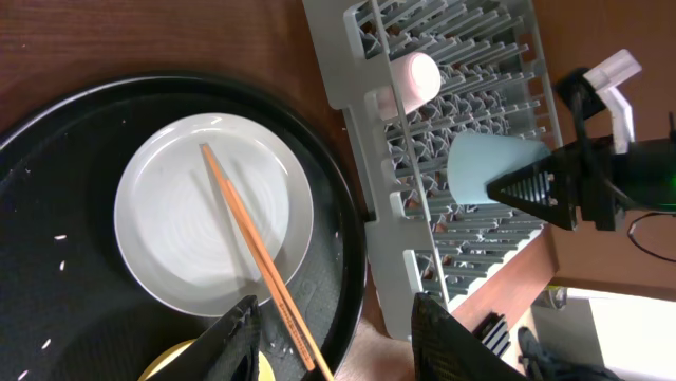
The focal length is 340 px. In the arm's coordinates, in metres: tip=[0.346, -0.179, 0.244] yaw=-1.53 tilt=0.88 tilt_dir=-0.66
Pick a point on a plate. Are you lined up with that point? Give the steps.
Plate: at (186, 255)
Where the gripper would land if it went straight down: (156, 270)
Error right in the picture ≈ 0.025 m
Error up in the picture ≈ 0.012 m
Picture right, in the arm's axes = (cos(yaw), sin(yaw)) = (cos(-1.53), sin(-1.53)) = (0.041, -0.999)
Picture up, in the arm's axes = (-sin(yaw), cos(yaw)) = (0.999, 0.041)
Move = error right × picture right + error up × picture up = 0.025 × (0.041, -0.999) + 0.012 × (0.999, 0.041) = (0.013, -0.024) m
Target = tip + move = (0.346, -0.179) + (0.013, -0.024) = (0.359, -0.203) m
Length of the move = √(0.013² + (-0.024)²) = 0.027 m
Lined up (within 0.02 m)? 0.027 ≥ 0.02, so no
